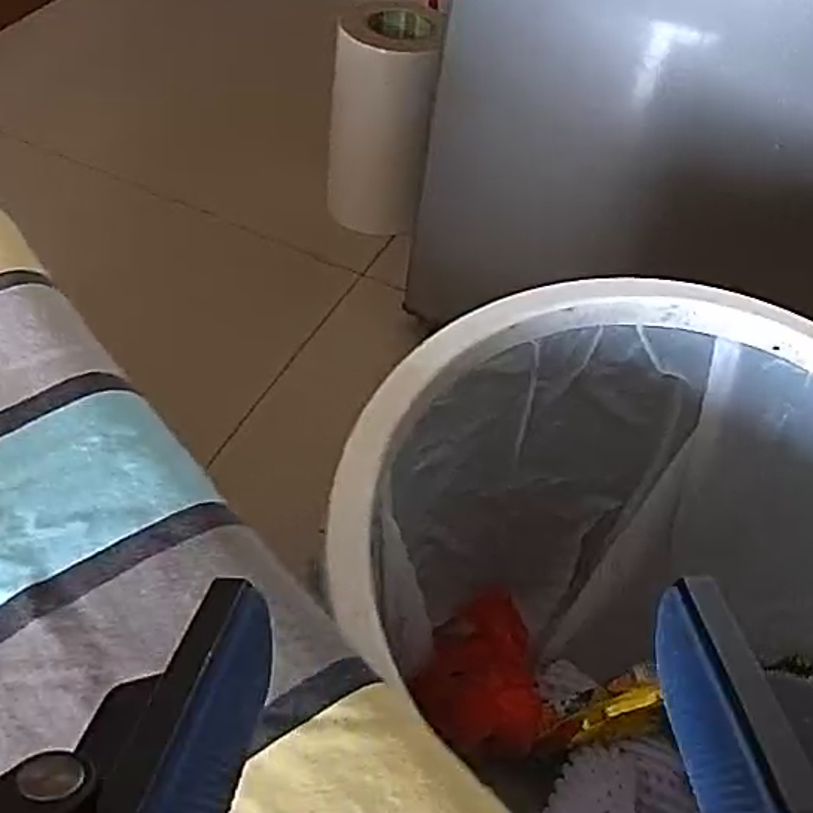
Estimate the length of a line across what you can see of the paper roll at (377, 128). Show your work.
Actual size ~ 27.1 cm
Endpoints: (365, 232), (393, 3)
Apparent size = sqrt((393 - 365)**2 + (232 - 3)**2) = 231 px
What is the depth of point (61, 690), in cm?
16.8
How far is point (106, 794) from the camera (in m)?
0.07
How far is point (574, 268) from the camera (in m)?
0.81
